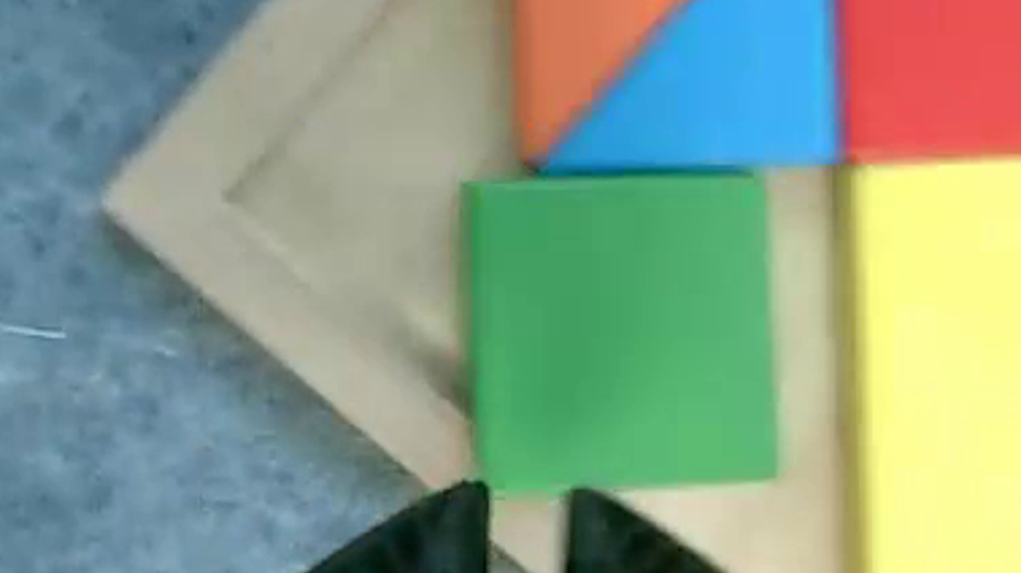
Depth estimate for the tray, please. Give it in m. Number only. Answer: 0.141
Any idea how wide the green square is, in m? Number only. Answer: 0.035
How far away does the green square sit from the point where this was shot, in m? Number only. Answer: 0.142
how far between the green square at (619, 331) and the tray at (179, 225)
Give it in m. Number only. Answer: 0.052
